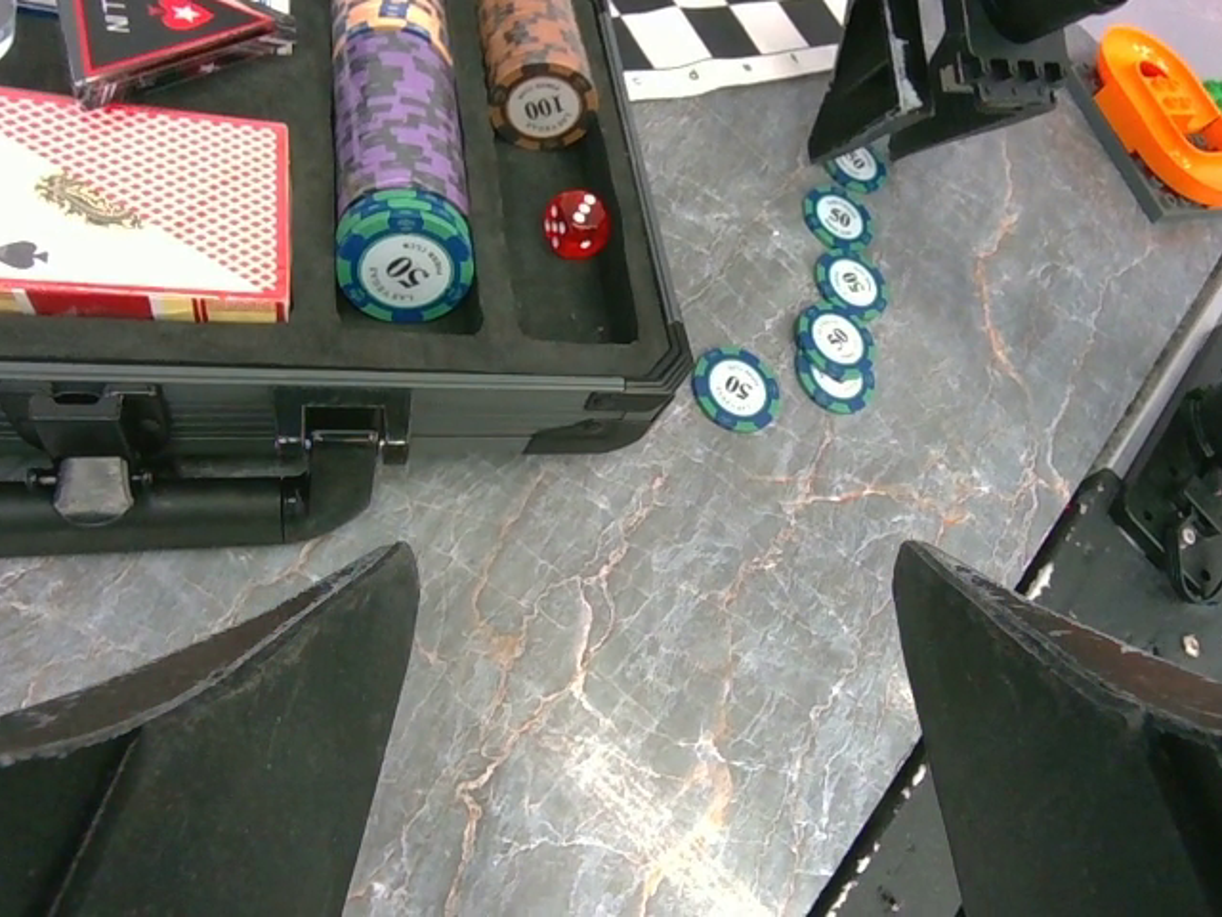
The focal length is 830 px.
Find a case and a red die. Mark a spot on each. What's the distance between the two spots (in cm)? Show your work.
Case: pixel (226, 392), depth ≈ 21.3 cm
Red die: pixel (575, 224), depth ≈ 28.6 cm
Gap in the image plane ≈ 10.5 cm
Depth gap = 28.6 - 21.3 = 7.3 cm
Distance = sqrt(gap in the image plane^2 + depth gap^2) = sqrt(10.5^2 + 7.3^2) = 12.8 cm
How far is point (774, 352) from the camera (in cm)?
36.9
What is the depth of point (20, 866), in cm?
5.7
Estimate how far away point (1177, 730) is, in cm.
6.9
